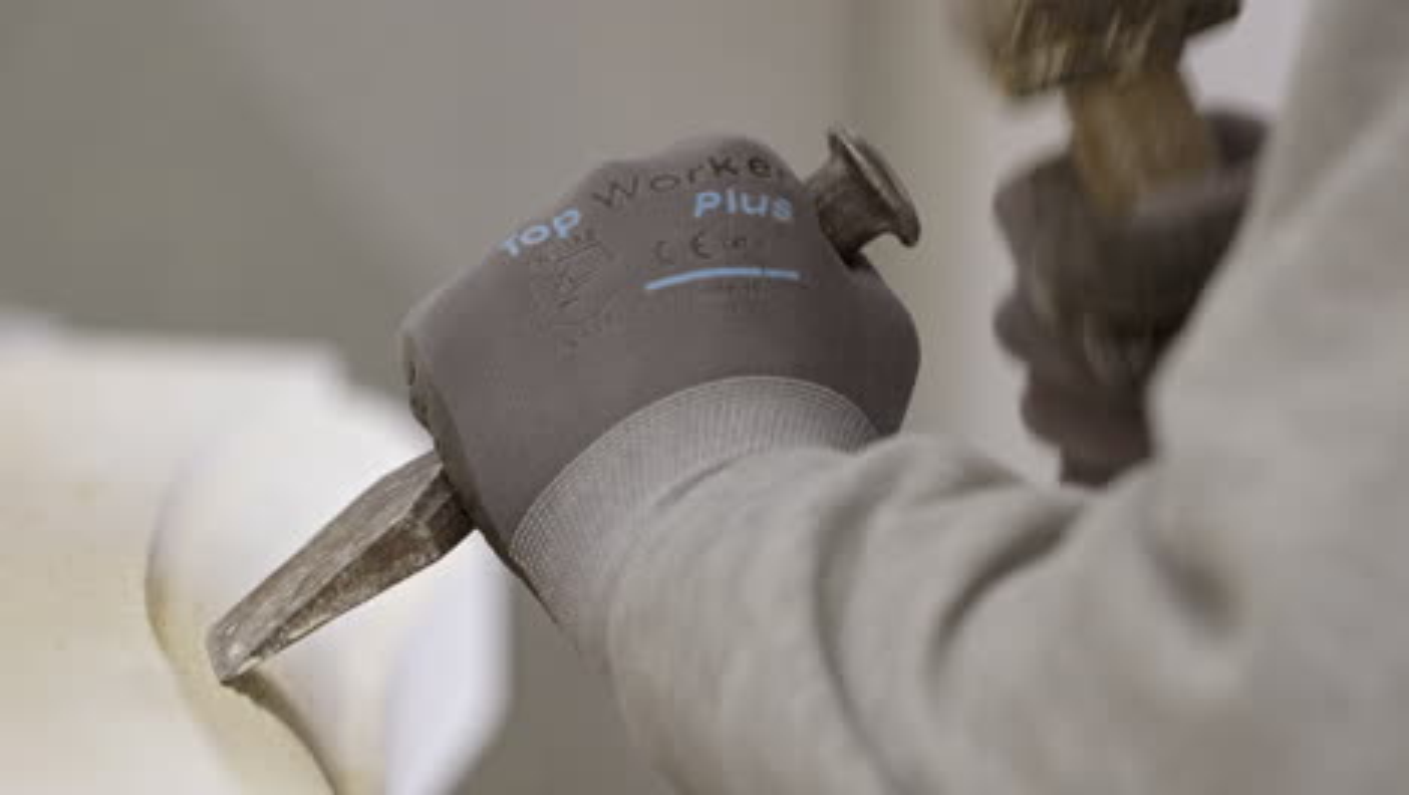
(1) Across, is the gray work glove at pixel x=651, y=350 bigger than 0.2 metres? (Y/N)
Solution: N
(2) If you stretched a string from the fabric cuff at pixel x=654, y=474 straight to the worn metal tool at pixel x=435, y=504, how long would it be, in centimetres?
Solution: 8.7
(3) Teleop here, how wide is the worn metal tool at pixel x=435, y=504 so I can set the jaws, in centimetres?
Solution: 2.1
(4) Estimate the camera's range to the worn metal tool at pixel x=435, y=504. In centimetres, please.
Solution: 58.1
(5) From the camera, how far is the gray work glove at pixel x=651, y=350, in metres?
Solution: 0.546
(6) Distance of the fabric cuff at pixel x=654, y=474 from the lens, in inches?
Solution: 20.3
